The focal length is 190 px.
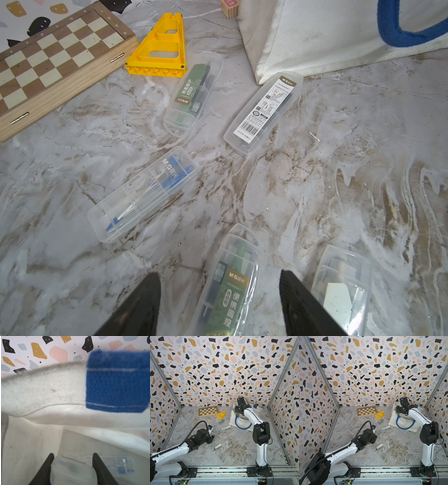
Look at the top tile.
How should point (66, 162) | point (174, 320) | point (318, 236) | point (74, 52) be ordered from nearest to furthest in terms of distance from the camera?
point (174, 320), point (318, 236), point (66, 162), point (74, 52)

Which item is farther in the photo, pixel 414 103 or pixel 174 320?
pixel 414 103

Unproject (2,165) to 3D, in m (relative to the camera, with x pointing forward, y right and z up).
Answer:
(0.247, -0.295, 0.004)

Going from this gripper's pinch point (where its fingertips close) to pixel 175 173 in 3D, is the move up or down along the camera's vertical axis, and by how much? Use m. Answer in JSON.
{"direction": "up", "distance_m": 0.047}

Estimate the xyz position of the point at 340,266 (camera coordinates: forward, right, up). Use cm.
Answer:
(17.4, 10.8, -8.6)

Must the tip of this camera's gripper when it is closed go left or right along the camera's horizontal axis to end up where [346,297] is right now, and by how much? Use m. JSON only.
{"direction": "right", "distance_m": 0.106}

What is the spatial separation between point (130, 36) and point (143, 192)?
23.6 cm

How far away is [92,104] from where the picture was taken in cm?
28.2

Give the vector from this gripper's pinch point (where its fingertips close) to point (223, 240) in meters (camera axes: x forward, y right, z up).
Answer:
(0.097, 0.000, -0.015)

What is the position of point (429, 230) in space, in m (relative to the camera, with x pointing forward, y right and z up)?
(0.195, 0.212, -0.060)

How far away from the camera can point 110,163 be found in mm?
241

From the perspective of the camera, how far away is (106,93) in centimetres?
28.9

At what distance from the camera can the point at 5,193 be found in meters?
0.23

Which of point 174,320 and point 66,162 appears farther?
point 66,162

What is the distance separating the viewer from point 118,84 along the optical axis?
29.6 centimetres

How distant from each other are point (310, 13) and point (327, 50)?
5.7 centimetres

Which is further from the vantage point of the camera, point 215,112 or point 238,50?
point 238,50

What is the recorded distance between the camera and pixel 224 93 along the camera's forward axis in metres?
0.28

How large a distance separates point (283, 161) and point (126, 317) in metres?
0.21

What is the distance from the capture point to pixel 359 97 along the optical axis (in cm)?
26.5

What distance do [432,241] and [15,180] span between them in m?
0.48

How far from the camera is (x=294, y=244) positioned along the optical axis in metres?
0.19

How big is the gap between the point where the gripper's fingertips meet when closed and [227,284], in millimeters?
92

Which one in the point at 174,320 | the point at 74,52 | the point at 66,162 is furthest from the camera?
the point at 74,52

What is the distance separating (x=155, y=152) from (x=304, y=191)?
0.19 m

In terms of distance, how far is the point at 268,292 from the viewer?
0.18 meters

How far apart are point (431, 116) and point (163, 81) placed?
368 mm
